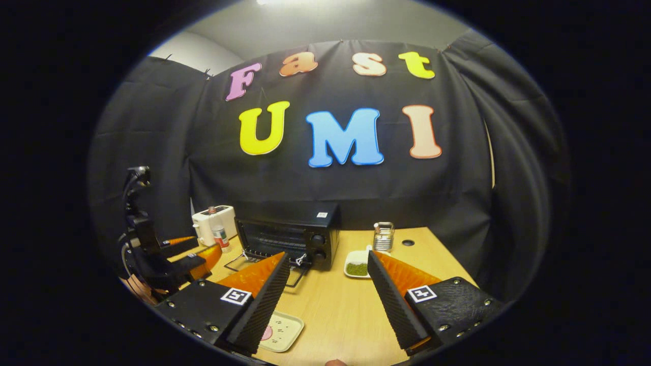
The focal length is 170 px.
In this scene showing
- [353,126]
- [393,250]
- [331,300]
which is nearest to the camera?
[331,300]

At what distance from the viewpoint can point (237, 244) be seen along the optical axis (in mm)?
627

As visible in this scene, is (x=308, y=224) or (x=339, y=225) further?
(x=339, y=225)

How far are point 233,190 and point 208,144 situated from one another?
1.313 feet

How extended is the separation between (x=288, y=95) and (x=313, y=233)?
2.579ft

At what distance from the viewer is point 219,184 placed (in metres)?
0.824

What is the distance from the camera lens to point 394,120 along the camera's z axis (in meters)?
0.662

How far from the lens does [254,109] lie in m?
0.764

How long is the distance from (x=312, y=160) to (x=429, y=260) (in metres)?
0.691

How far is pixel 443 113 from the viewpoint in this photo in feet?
1.973

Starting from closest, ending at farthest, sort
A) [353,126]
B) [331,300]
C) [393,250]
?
[331,300]
[393,250]
[353,126]

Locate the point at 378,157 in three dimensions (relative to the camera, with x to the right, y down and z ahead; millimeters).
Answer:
(228, -151, 698)

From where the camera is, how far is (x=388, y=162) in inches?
27.47

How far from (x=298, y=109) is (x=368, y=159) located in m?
0.456

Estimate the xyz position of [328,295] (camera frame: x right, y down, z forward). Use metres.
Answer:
(0.002, 0.334, 0.351)

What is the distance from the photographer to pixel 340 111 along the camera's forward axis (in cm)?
69.9

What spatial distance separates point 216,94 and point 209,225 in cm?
101.1

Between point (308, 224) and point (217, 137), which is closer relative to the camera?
point (308, 224)

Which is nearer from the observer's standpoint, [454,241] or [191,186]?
[454,241]

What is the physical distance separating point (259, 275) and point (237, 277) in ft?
0.057

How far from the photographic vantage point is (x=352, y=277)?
421mm

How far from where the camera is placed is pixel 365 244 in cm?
62.9

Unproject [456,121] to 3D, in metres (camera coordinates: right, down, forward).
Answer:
(0.686, -0.392, 0.588)
